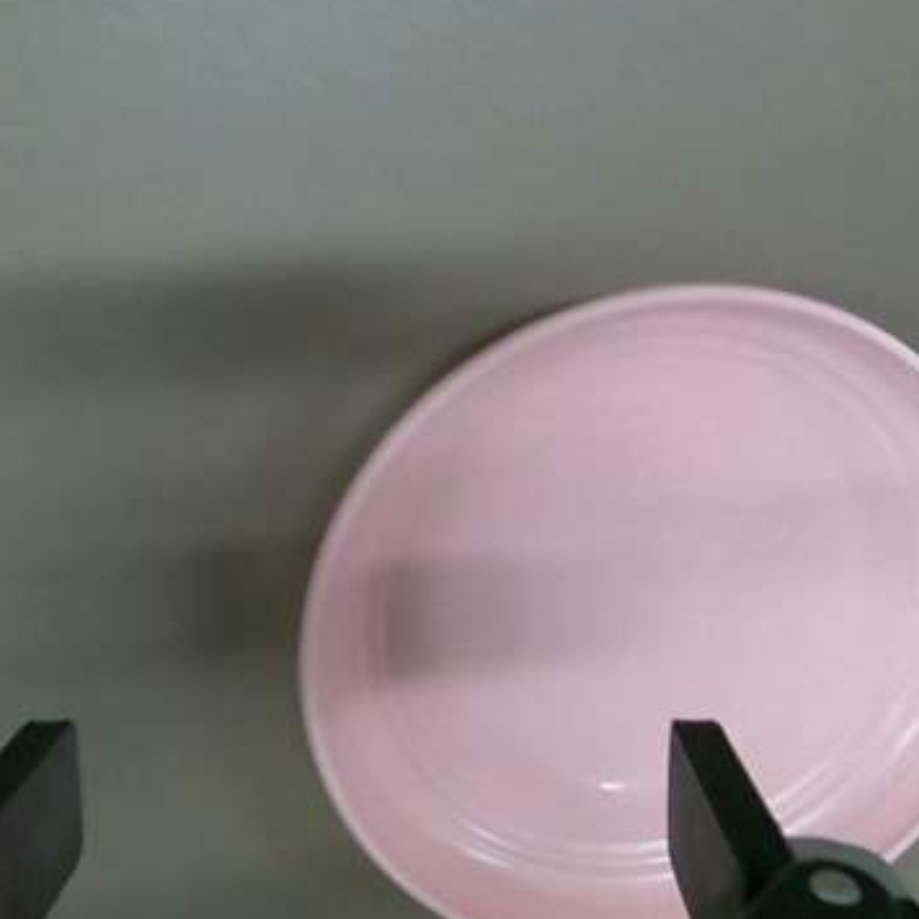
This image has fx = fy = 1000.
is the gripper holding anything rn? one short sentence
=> No, the jaws are open with nothing gripped between them.
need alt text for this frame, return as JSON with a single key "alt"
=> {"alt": "Pink plate on a plain grey surface, with dark gripper jaws at the bottom of the frame"}
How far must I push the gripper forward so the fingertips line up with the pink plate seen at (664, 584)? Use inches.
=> About 4.8 in.
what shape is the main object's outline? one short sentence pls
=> It's round, with part of it cut off by the frame.
